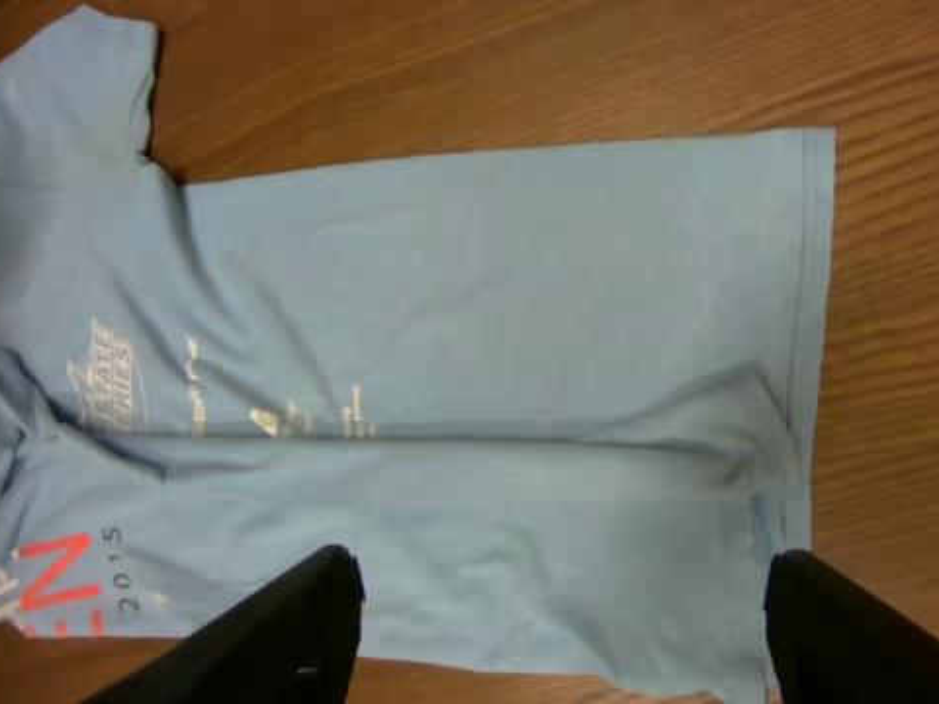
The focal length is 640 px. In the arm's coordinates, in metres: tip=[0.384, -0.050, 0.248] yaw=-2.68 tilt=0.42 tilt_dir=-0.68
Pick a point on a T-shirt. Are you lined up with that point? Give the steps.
T-shirt: at (452, 362)
Spot straight below the gripper: (650, 391)
Gap right in the picture ≈ -0.114 m
Gap up in the picture ≈ 0.013 m
Picture right, in the arm's axes = (cos(yaw), sin(yaw)) = (cos(-2.68), sin(-2.68)) = (-0.895, -0.445)
Picture up, in the arm's axes = (-sin(yaw), cos(yaw)) = (0.445, -0.895)
Move = gap right × picture right + gap up × picture up = -0.114 × (-0.895, -0.445) + 0.013 × (0.445, -0.895) = (0.108, 0.039) m
New position = tip + move = (0.384, -0.050) + (0.108, 0.039) = (0.492, -0.011) m
Length of the move = √(0.108² + 0.039²) = 0.115 m
Lined up (within 0.02 m)? 0.115 ≥ 0.02, so no
